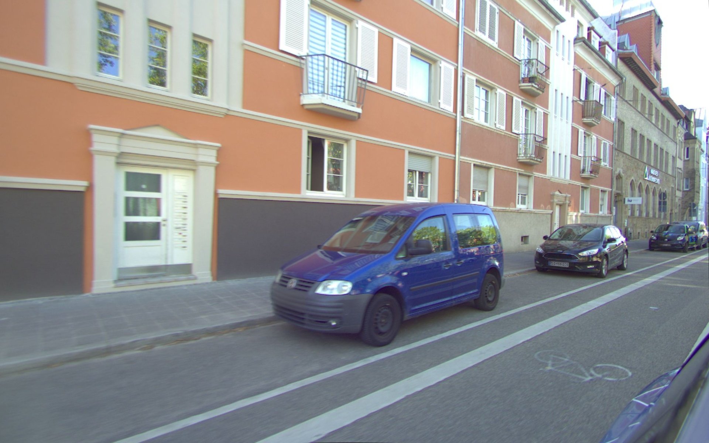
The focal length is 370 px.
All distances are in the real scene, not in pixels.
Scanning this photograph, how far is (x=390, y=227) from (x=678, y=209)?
1985 inches

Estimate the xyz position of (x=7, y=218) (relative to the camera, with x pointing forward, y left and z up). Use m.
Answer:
(5.48, 5.11, -0.02)

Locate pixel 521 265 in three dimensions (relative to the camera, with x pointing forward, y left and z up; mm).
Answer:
(11392, -5348, -1455)

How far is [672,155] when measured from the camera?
126ft

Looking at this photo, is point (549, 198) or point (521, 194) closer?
point (521, 194)

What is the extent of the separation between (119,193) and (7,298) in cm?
216

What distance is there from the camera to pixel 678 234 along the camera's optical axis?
20204mm

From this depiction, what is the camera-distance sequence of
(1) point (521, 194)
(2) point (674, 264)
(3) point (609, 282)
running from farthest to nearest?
(1) point (521, 194) → (2) point (674, 264) → (3) point (609, 282)

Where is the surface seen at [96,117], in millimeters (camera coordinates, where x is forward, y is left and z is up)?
(6185, 4275, 1615)

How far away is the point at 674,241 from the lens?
66.0ft

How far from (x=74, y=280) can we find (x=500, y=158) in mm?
14434

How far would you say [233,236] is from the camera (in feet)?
25.4

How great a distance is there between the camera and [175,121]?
23.0ft

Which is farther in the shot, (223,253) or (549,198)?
(549,198)

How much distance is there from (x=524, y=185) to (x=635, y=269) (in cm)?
634

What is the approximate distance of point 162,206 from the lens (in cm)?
710

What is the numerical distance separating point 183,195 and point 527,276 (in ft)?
28.5

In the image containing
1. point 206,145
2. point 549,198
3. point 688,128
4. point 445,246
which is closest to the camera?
point 445,246

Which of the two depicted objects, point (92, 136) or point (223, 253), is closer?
point (92, 136)

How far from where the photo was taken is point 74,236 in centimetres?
598

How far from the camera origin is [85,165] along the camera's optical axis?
241 inches

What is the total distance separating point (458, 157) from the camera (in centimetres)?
1294

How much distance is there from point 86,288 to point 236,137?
3812 mm
